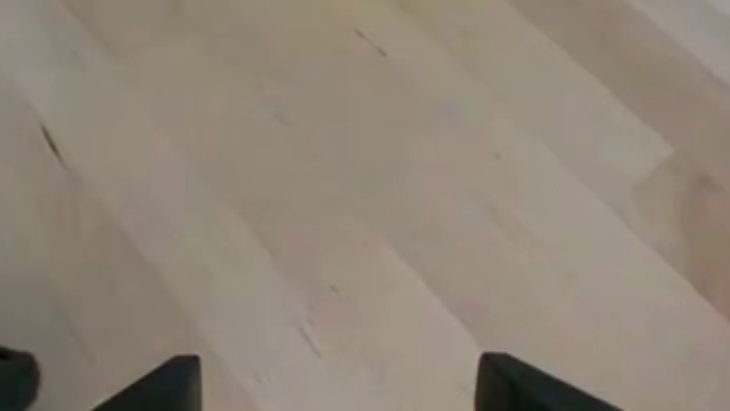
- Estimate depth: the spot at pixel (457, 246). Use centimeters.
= 32.7
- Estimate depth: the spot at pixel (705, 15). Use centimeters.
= 39.2
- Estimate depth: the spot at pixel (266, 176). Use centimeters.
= 33.7
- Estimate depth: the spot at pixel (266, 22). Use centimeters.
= 37.5
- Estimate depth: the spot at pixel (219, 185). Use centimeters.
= 33.3
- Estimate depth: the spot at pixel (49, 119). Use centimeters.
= 34.3
